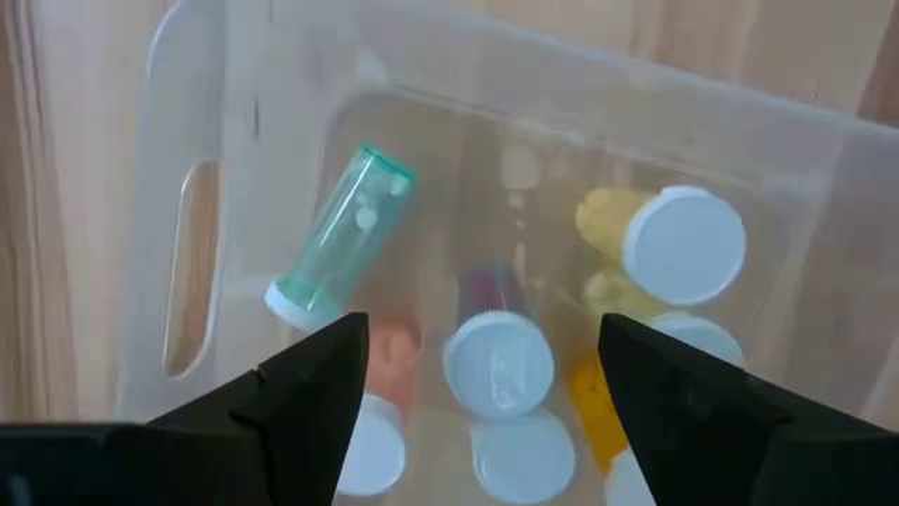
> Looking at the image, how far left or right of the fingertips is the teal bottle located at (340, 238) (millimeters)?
About 48 mm left.
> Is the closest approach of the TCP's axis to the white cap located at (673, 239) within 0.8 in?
No
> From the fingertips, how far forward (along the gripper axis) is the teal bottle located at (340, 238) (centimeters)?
5.1 cm from the fingertips.
